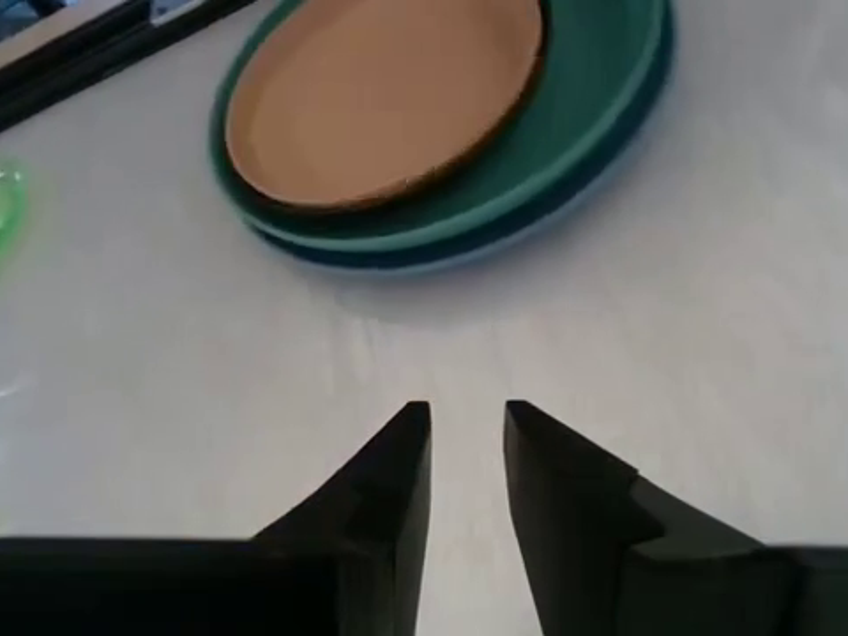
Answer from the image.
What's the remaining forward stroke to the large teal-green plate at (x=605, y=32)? 20.9 cm.
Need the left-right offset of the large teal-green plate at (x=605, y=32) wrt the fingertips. Right by 8.2 cm.
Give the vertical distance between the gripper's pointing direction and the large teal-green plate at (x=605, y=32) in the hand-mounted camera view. Up by 9.4 cm.
